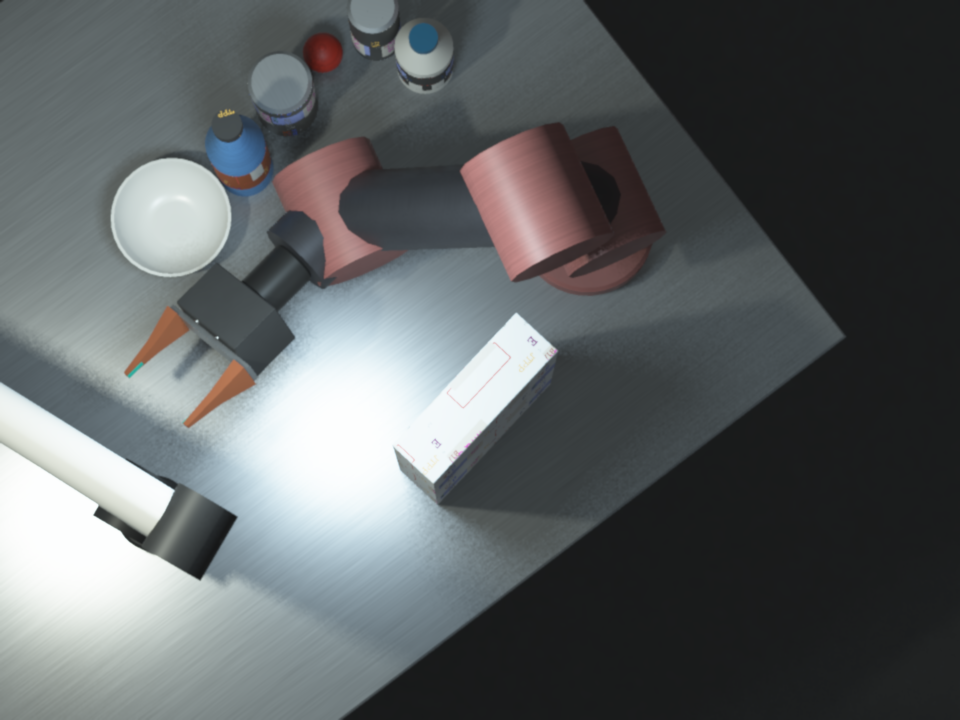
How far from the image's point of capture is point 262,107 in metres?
2.919

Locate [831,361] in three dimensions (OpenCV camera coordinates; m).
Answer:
(0.452, 0.002, 3.671)

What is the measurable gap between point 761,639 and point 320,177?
1.085m

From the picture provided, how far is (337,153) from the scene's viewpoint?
2.843 metres

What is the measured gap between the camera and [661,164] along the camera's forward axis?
9.956 feet

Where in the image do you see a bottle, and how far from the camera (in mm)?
(424, 55), 2933 mm

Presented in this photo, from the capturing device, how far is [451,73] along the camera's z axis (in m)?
3.030

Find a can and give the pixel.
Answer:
(374, 27)

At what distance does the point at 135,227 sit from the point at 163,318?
17.7 cm

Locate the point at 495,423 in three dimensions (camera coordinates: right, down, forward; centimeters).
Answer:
(1.5, 6.2, 277.7)

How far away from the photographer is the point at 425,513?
298.9 centimetres

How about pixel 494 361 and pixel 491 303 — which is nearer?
pixel 494 361

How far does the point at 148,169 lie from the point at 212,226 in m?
0.090

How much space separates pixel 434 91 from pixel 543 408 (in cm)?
35.8

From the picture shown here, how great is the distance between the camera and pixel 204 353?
118.45 inches

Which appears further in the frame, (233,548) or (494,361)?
(233,548)

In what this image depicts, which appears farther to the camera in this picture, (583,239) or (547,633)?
(547,633)

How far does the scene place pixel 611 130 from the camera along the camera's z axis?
2.836 metres

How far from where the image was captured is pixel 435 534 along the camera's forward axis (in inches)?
117.55
